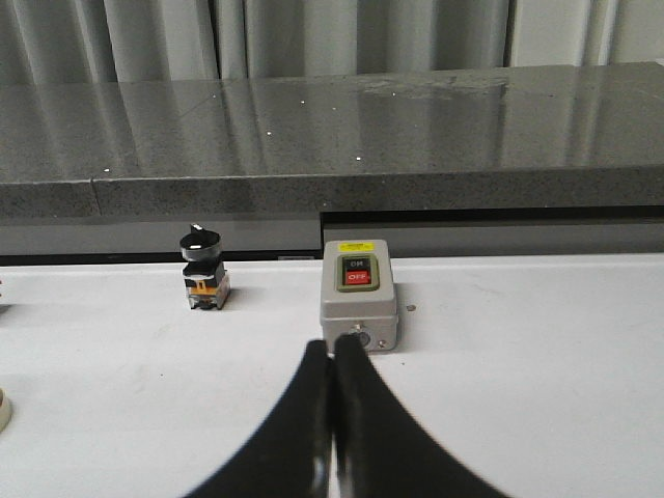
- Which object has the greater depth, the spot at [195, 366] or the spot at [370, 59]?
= spot at [370, 59]
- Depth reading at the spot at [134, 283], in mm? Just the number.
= 512
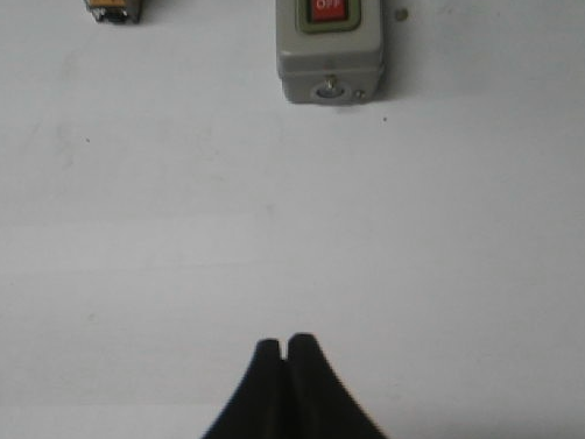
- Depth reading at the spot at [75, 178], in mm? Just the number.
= 348
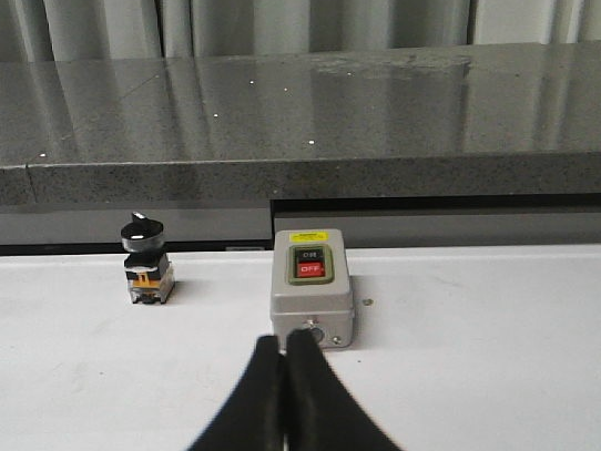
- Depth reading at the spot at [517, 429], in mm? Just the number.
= 332
